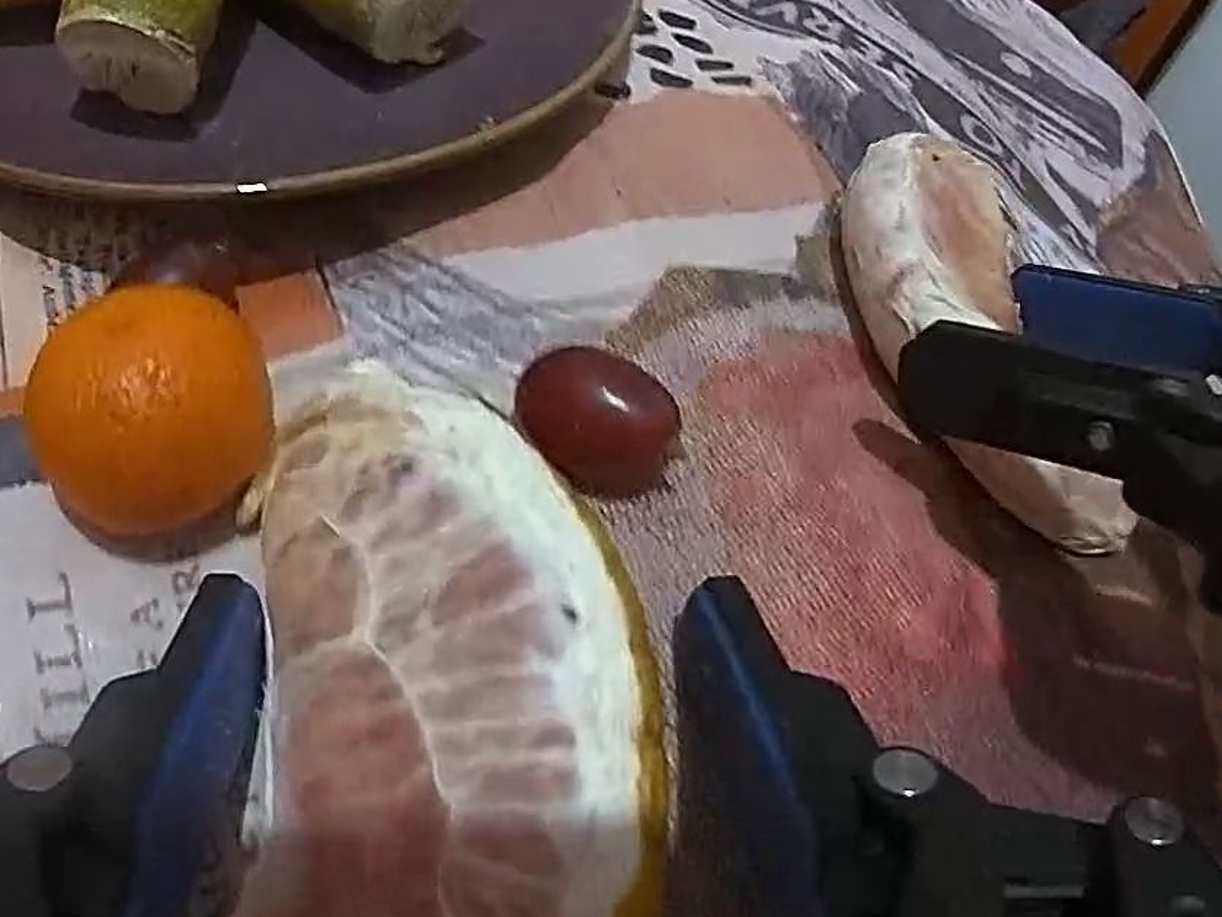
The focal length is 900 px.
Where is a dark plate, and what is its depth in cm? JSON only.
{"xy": [332, 115], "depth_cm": 18.0}
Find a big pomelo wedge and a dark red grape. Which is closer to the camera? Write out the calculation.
Big pomelo wedge: pixel (453, 773), depth ≈ 9.2 cm
Dark red grape: pixel (592, 418), depth ≈ 13.1 cm
Depths: 9.2 < 13.1
Answer: big pomelo wedge
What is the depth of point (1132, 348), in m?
0.156
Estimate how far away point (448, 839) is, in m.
0.089
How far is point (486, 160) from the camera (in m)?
0.180
